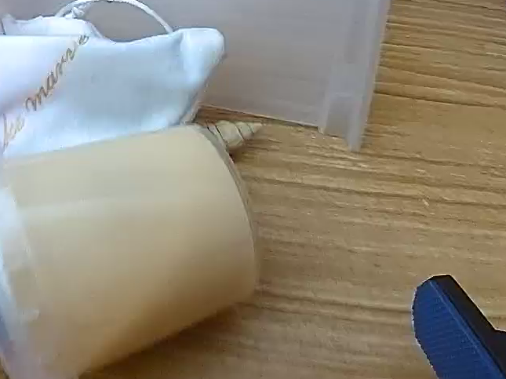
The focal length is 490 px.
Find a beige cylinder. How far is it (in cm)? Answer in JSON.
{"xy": [100, 249], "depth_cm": 10.1}
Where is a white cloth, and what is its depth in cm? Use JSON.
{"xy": [49, 82], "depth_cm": 15.6}
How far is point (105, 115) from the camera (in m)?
0.159
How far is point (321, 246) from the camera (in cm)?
15.9
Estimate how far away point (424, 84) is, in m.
0.213
